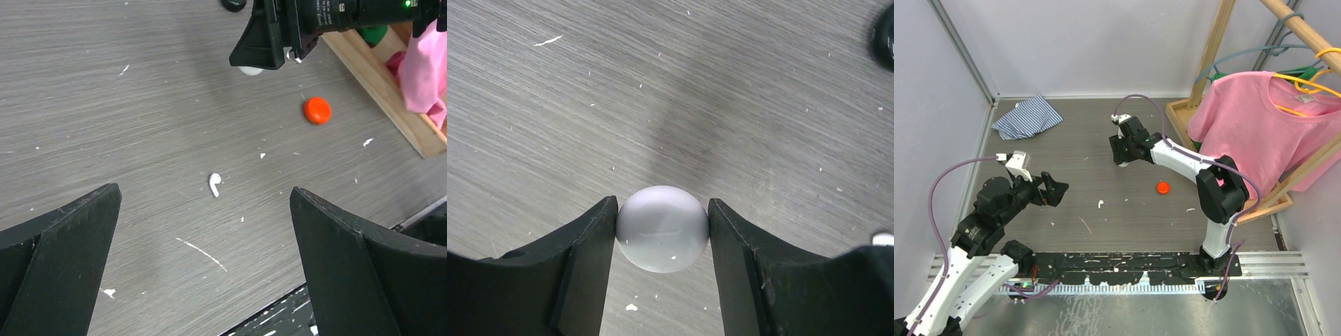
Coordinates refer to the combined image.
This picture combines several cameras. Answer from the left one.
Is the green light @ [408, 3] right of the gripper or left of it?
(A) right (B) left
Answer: (A)
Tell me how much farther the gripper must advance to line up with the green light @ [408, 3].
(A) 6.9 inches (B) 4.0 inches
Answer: (A)
